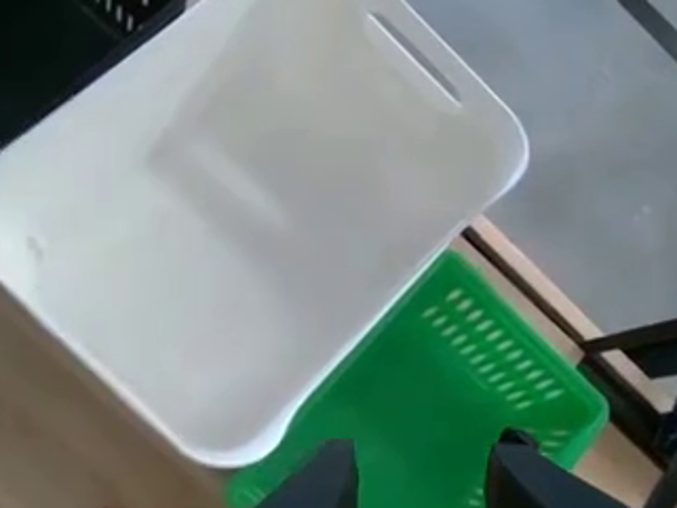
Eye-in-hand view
Prompt: what sideways direction should the white basket at column 214, row 216 move in to be centred in the image horizontally?
A: left B: right
Response: B

Prompt: Should the green basket at column 454, row 376 go down or up in the frame in order to reach the white basket at column 214, row 216?
A: down B: up
Response: B

Prompt: Which side should the gripper move toward to increase its distance from the green basket at column 454, row 376?
A: right B: left
Response: B

